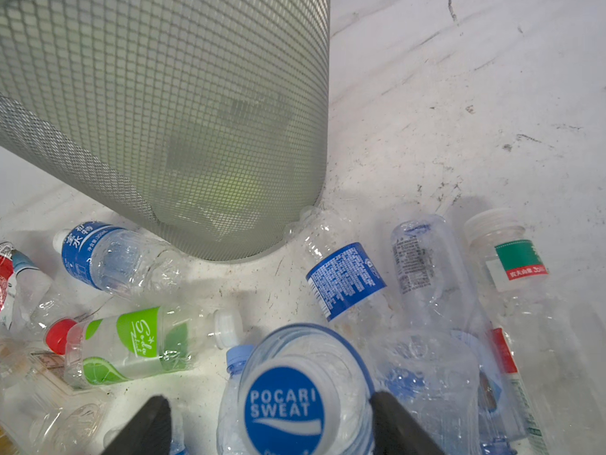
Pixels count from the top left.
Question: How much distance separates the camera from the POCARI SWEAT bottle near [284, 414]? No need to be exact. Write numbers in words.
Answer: Ninety-two millimetres

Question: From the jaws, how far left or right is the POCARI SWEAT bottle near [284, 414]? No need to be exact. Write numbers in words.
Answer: Right six millimetres

